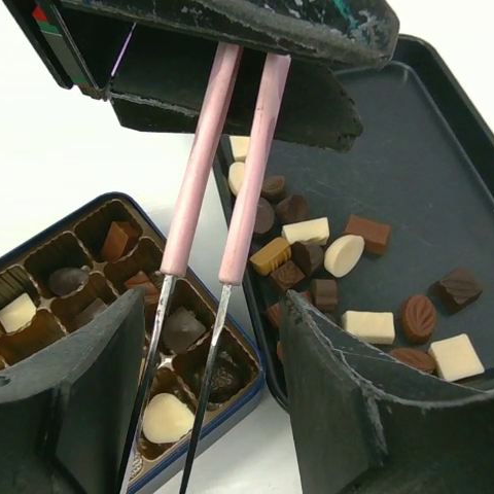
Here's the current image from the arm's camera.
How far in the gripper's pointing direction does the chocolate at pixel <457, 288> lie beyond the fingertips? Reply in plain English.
It's 10.0cm.
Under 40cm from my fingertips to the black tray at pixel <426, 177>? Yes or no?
Yes
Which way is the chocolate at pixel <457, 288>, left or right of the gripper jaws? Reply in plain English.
Right.
